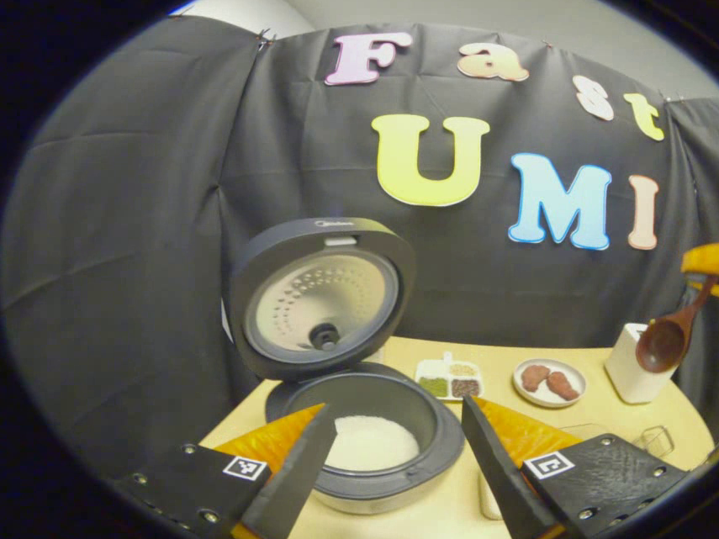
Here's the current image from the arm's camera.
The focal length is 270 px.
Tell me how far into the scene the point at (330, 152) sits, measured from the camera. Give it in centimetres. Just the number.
77.8

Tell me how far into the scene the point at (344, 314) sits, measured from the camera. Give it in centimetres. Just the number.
38.1

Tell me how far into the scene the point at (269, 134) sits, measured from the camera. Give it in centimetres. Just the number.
78.7

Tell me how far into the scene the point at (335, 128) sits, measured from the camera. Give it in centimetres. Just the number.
75.4

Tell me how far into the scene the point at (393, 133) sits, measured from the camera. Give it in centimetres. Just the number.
71.2

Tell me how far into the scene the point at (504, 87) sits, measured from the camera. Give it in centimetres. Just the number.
57.6

